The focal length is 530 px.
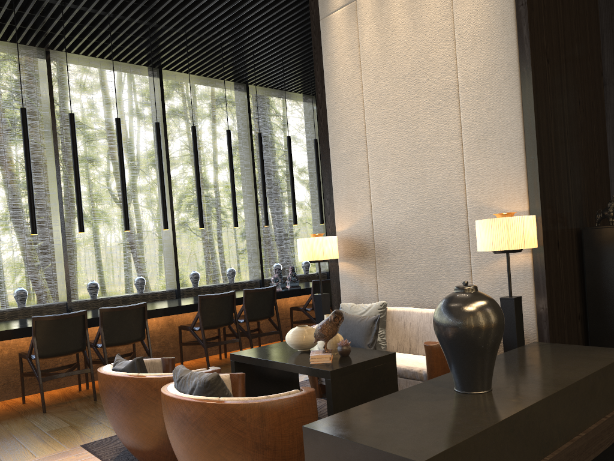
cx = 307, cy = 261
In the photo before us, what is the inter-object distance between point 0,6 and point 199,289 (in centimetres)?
419

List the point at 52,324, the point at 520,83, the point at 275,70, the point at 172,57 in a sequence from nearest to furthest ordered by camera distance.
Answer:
1. the point at 520,83
2. the point at 52,324
3. the point at 172,57
4. the point at 275,70

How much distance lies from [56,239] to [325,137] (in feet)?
12.3

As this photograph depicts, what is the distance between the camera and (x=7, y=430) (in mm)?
4102

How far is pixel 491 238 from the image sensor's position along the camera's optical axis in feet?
11.1

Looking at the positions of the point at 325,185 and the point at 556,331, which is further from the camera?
the point at 325,185

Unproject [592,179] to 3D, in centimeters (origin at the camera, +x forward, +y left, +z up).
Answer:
(415, -223, 65)

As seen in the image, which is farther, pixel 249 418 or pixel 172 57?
pixel 172 57

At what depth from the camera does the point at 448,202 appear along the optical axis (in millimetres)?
4143

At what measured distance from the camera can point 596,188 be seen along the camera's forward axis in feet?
13.8

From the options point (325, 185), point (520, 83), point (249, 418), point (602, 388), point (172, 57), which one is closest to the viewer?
point (249, 418)

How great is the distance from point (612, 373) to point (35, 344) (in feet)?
14.2

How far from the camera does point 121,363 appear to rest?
10.3 ft

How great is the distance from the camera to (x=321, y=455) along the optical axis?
2.02 m

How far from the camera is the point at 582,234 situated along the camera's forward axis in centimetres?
400

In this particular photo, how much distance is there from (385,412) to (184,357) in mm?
4539

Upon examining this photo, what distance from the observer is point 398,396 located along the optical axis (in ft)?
7.84

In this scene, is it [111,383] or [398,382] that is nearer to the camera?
[111,383]

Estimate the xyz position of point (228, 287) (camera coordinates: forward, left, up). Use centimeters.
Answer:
(825, 122, -40)

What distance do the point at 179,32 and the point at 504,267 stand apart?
4.88m

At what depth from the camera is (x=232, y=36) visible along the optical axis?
22.0 feet

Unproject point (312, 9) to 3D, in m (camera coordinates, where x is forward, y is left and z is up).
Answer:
(5.11, -0.05, 2.43)

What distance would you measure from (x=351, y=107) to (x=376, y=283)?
162 cm
